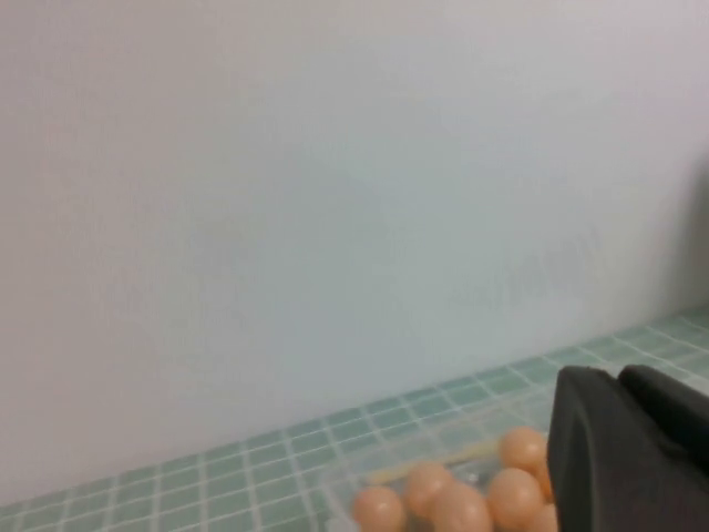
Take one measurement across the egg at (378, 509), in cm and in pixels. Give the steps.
Real size: about 4.0 cm
Edge pixels: (351, 509), (403, 509)
Size in pixels = 403 - 351 = 52 px
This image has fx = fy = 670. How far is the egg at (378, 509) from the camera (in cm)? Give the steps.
Depth = focal length * real size / size in pixels = 670 * 4.0 / 52 = 51.5 cm
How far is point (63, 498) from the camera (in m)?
0.719
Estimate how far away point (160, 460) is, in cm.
71.8
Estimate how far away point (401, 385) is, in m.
0.775
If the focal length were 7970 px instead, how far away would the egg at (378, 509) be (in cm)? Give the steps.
Depth = focal length * real size / size in pixels = 7970 * 4.0 / 52 = 613.1 cm
